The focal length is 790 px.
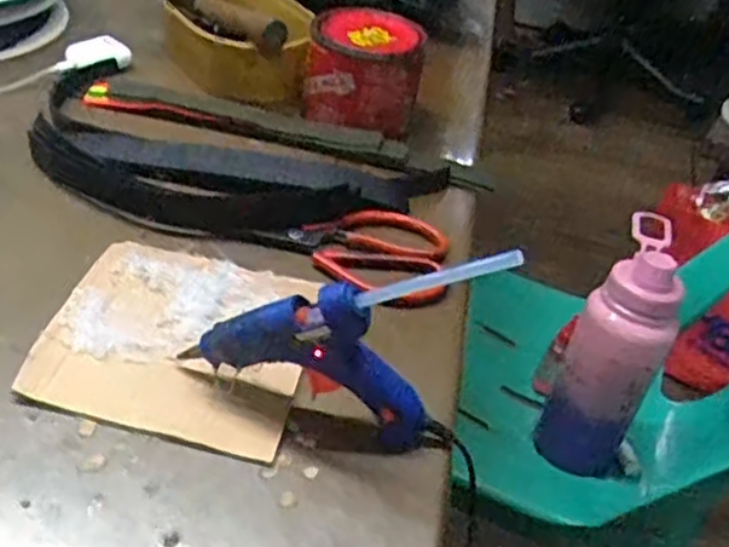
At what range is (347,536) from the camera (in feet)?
1.344

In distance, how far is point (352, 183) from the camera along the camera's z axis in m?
0.619

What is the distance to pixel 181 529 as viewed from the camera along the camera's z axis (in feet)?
1.292

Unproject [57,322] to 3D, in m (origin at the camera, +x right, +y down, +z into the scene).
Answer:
(-0.194, 0.031, 0.482)

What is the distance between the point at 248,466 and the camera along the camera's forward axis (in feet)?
1.413

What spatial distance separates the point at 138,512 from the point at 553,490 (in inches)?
22.53

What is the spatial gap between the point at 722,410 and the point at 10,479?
789mm

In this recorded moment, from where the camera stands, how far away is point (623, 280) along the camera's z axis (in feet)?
2.624

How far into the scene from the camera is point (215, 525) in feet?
1.305

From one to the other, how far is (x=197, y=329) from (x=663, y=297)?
1.584ft

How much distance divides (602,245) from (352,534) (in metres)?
1.972

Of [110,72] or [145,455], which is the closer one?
[145,455]

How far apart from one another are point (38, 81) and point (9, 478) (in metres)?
0.445

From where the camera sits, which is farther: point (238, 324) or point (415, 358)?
point (415, 358)

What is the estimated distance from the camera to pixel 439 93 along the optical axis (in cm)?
97.8

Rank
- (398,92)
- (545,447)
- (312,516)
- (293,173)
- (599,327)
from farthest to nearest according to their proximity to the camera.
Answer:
(545,447), (599,327), (398,92), (293,173), (312,516)

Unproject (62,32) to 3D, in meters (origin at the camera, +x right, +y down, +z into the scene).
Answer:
(-0.318, -0.254, 0.813)

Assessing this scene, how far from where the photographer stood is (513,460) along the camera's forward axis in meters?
0.886

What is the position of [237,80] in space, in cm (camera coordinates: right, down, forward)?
(-12.5, -19.0, 77.3)

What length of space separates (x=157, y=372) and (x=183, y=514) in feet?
0.331

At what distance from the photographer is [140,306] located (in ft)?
1.673

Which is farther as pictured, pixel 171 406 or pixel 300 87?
pixel 300 87

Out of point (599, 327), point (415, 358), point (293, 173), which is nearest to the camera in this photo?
point (415, 358)
